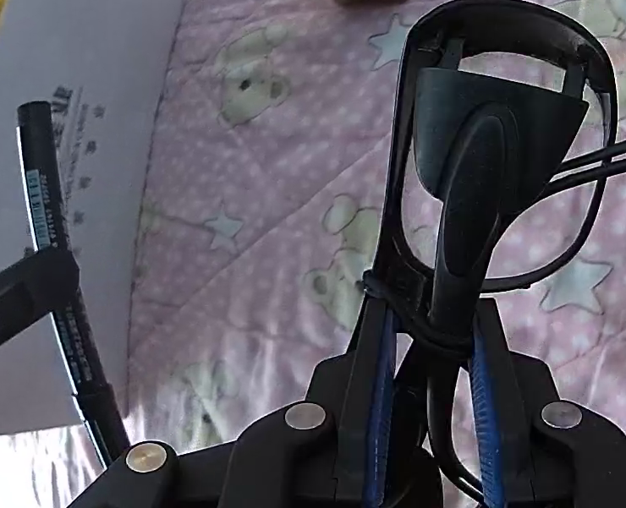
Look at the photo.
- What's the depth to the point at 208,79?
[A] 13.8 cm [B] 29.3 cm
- [B]
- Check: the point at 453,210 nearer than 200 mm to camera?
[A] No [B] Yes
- [B]
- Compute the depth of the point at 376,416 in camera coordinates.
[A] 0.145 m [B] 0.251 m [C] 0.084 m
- [C]
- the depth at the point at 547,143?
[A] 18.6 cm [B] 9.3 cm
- [B]
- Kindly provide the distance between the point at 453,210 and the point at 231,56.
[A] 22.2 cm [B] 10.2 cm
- [A]
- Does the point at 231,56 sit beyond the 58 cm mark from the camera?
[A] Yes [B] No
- [B]
